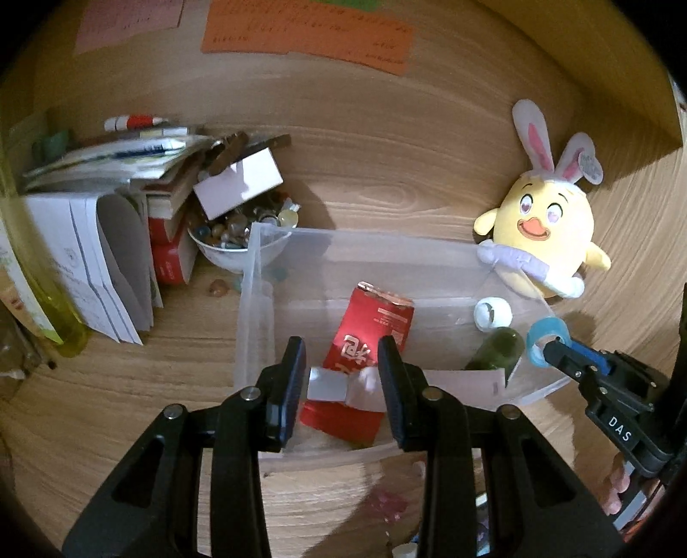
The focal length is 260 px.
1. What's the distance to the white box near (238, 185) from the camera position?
about 19.5 cm
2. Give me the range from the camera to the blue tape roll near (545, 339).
about 16.3 cm
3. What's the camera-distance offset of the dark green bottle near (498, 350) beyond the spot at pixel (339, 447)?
about 3.1 cm
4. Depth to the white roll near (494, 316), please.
about 23.1 cm
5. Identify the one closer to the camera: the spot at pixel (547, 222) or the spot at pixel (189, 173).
the spot at pixel (189, 173)
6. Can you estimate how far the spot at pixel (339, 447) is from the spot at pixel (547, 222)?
about 33.0 cm
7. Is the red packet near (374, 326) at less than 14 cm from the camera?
nope
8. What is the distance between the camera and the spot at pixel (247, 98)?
about 20.5 cm
